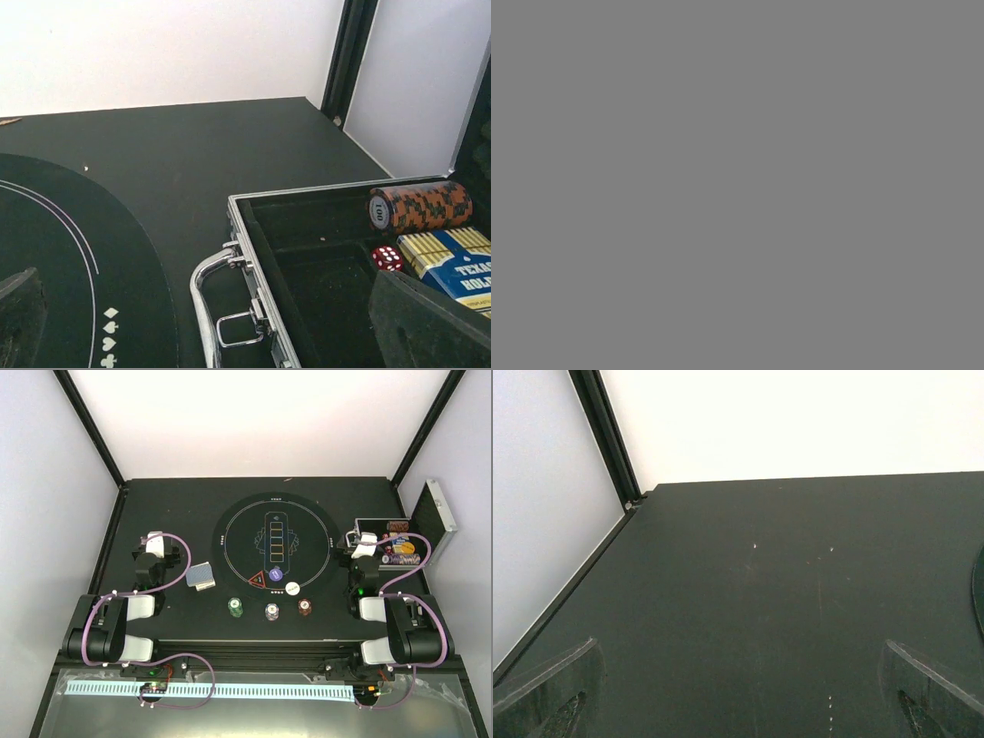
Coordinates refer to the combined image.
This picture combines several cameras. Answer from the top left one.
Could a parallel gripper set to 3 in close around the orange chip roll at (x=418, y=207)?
Yep
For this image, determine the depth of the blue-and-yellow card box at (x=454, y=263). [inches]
About 9.7 in.
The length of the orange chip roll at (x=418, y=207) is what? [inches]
Roughly 3.2 in.
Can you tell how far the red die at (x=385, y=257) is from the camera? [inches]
It's 10.2 in away.
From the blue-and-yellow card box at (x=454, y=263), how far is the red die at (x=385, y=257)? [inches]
roughly 1.8 in
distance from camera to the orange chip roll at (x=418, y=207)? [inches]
It's 10.9 in away.
